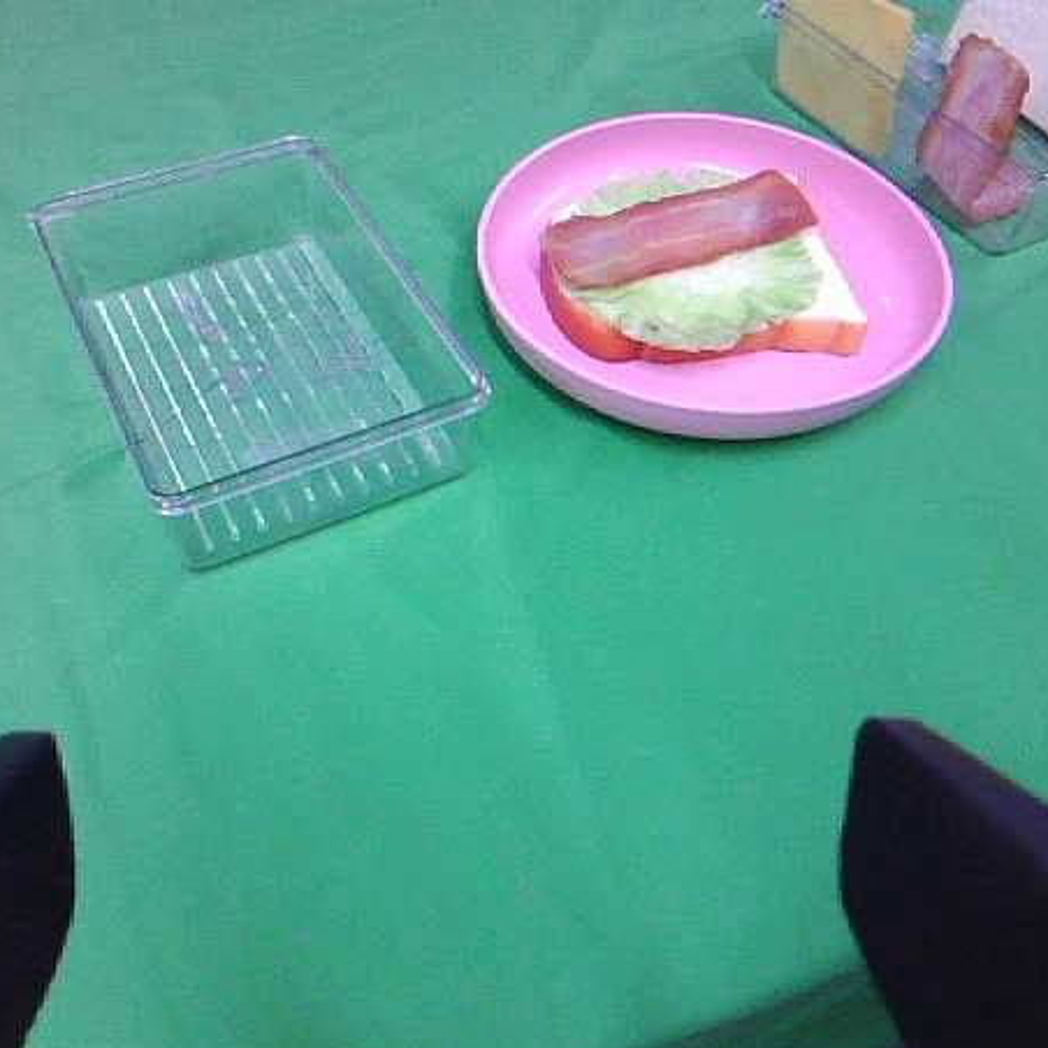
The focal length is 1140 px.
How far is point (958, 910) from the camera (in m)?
0.099
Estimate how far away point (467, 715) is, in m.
0.401
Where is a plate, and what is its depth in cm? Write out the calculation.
Location: (879, 233)
Edge pixels: (481, 274), (951, 274)
Apparent span = 951 - 481 = 470 px
Physical span ~ 20.8 cm
Depth = focal length * physical span / apparent span = 1140 * 20.8 / 470 = 50.5 cm
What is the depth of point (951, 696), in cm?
41.0
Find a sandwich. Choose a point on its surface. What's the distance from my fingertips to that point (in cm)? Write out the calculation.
Where the fingertips would meet: pixel (453, 806), depth ~ 12.1 cm
Sandwich: pixel (699, 265), depth ~ 51.6 cm
Forward = object depth - fingertip depth = 51.6 - 12.1 = 39.5 cm
Right of the fingertips ~ 11.0 cm
Down from the fingertips ~ -14.0 cm
Distance = sqrt(forward**2 + right**2 + down**2) = sqrt(39.5**2 + 11.0**2 + (-14.0)**2) = 43.3 cm
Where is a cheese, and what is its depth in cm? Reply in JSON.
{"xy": [833, 40], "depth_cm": 59.7}
